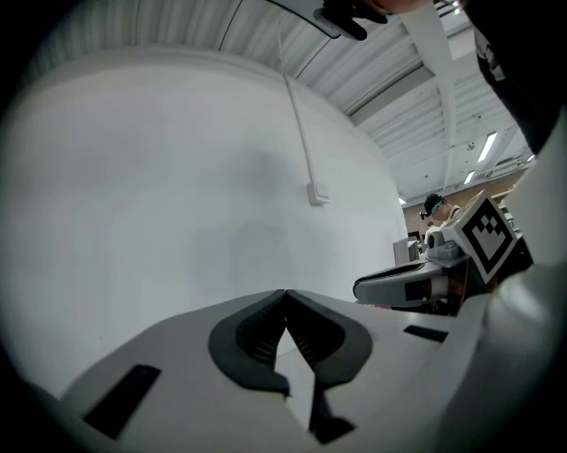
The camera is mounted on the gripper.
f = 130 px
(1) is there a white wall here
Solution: Yes
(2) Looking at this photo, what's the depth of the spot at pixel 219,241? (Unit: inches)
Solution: ~12.9 inches
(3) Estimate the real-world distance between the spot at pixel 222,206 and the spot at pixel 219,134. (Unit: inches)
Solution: ~10.6 inches
